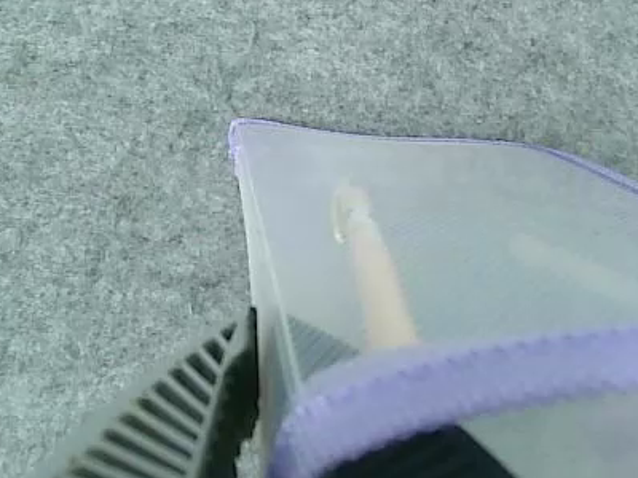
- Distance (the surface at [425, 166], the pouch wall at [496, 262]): 5.0 centimeters.
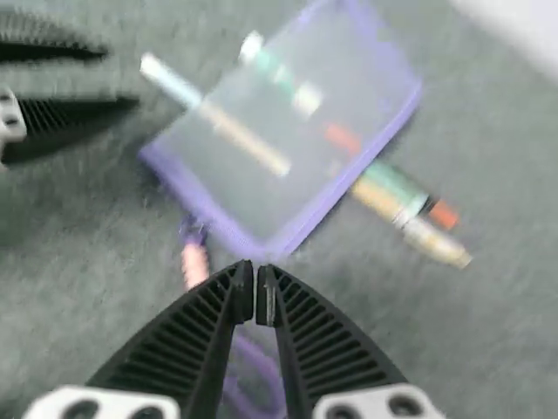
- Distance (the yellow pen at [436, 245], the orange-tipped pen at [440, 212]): 3.1 centimeters.
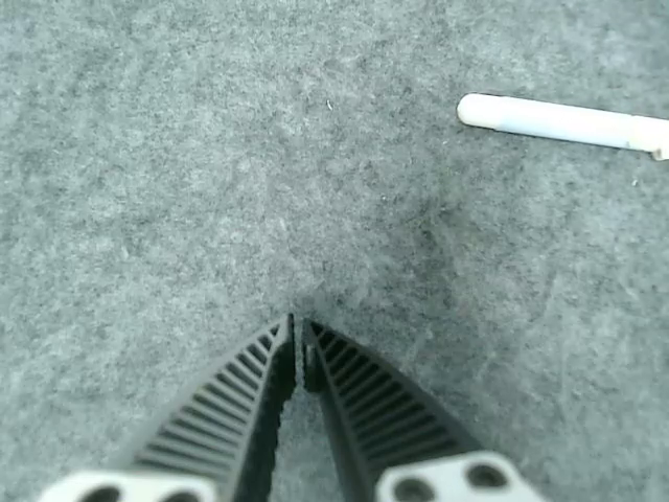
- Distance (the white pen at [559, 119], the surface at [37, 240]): 18.5 centimeters.
